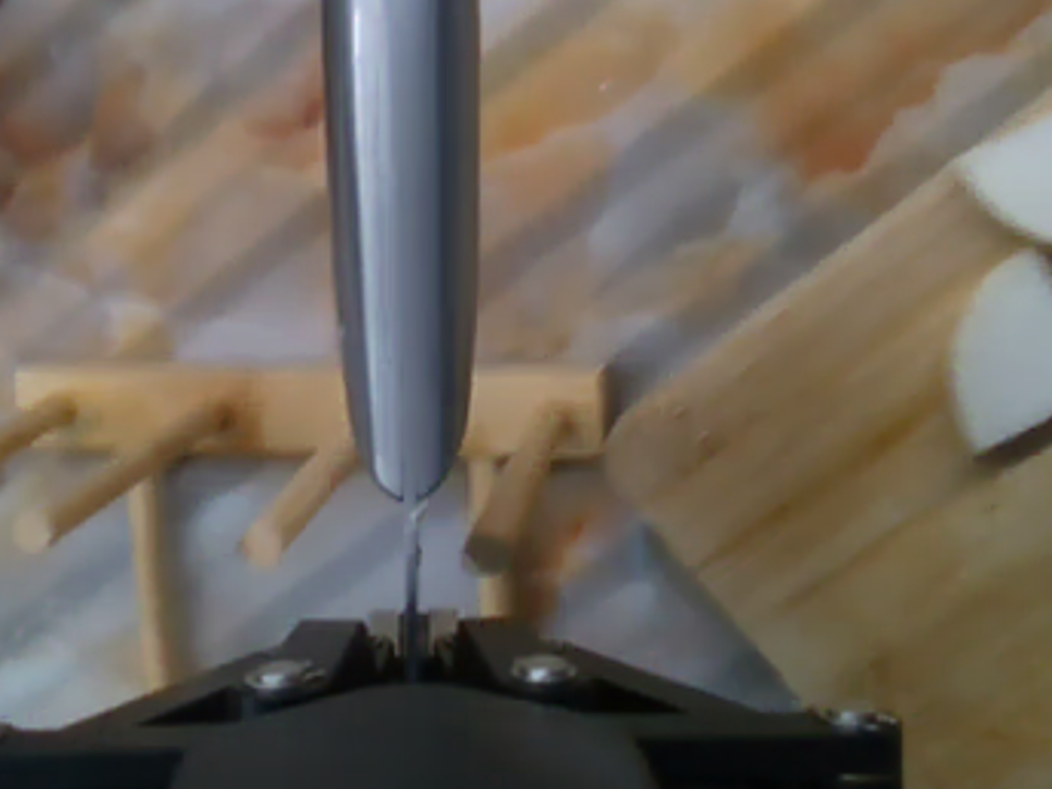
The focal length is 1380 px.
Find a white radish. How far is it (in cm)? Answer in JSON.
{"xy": [1035, 365], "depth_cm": 29.5}
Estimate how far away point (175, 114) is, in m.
0.36
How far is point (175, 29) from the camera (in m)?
0.36
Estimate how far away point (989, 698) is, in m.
0.32
